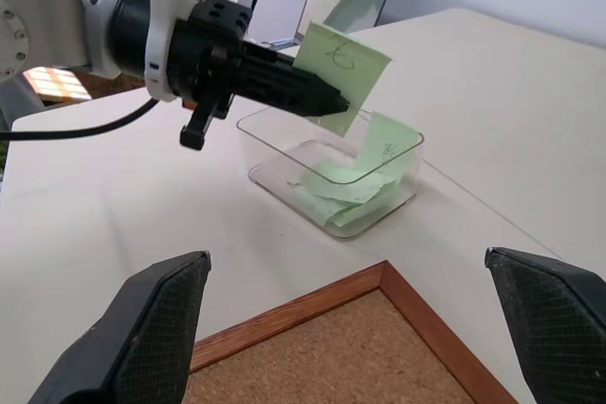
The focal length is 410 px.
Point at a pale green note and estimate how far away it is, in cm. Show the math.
Pixel: (344, 63)
Endpoints: (294, 60), (366, 96)
Size in the image = sqrt((366 - 294)^2 + (96 - 60)^2) = 80 px
Physical size ≈ 4.9 cm
Distance from the camera = focal length * physical size / size in the image = 410 * 4.9 / 80 = 25.1 cm
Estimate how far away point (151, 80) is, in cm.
22.6
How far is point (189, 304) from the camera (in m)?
0.09
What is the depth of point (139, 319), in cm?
6.7
